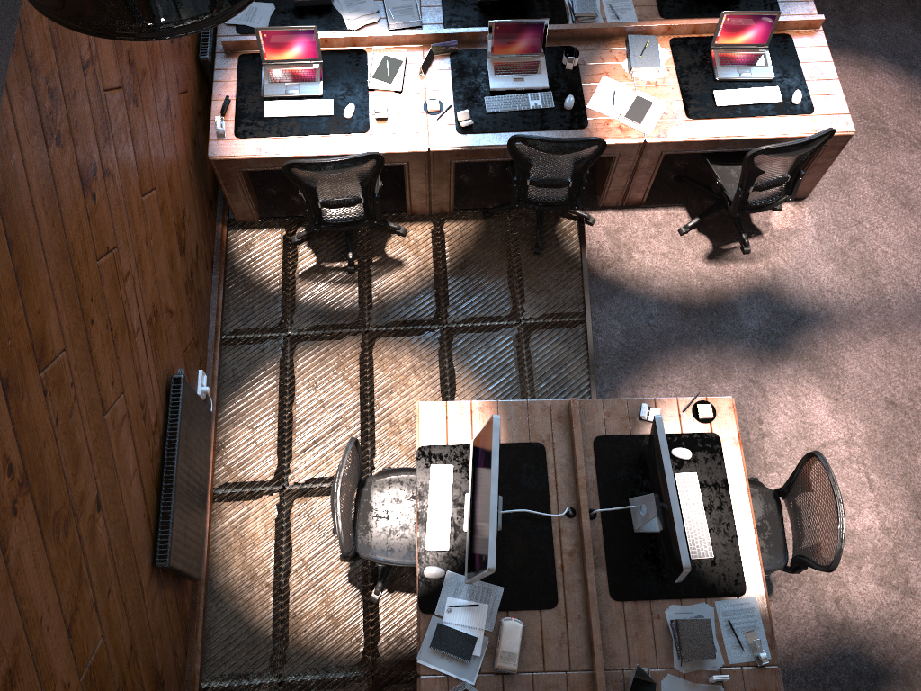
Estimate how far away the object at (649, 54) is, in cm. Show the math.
Edge pixels: (627, 57), (669, 57)
Physical size ≈ 28.1 cm
Size in the image = 669 - 627 = 42 px
Focal length ≈ 800 px
Distance = focal length · physical size / size in the image = 800 · 28.1 / 42 = 535.2 cm
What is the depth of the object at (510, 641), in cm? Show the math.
Edge pixels: (512, 617), (505, 672)
Physical size ≈ 26.2 cm
Size in the image = √((512 - 505)² + (672 - 617)²) = 55 px
Distance = focal length · physical size / size in the image = 800 · 26.2 / 55 = 381.1 cm
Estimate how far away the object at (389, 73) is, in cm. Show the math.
Edge pixels: (387, 49), (387, 90)
Physical size ≈ 26.9 cm
Size in the image = 90 - 49 = 41 px
Distance = focal length · physical size / size in the image = 800 · 26.9 / 41 = 524.9 cm
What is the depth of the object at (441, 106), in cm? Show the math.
Edge pixels: (424, 104), (448, 110)
Physical size ≈ 15.9 cm
Size in the image = √((448 - 424)² + (110 - 104)²) = 25 px
Distance = focal length · physical size / size in the image = 800 · 15.9 / 25 = 508.8 cm
